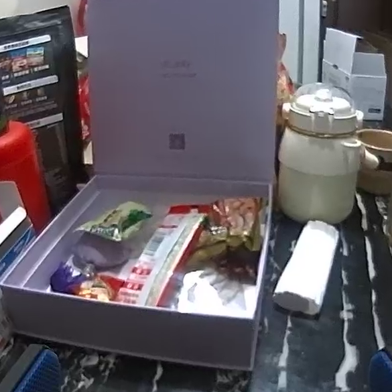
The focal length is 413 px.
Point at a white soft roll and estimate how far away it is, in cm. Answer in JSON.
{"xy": [307, 266], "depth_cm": 39.6}
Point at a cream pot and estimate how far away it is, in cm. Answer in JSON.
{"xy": [321, 162], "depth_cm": 43.8}
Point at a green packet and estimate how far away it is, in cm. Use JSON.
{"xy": [116, 219], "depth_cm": 44.4}
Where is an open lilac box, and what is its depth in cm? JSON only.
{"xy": [130, 334], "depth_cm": 31.7}
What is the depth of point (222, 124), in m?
0.450
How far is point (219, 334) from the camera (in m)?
0.301
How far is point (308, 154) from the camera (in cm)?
44.0
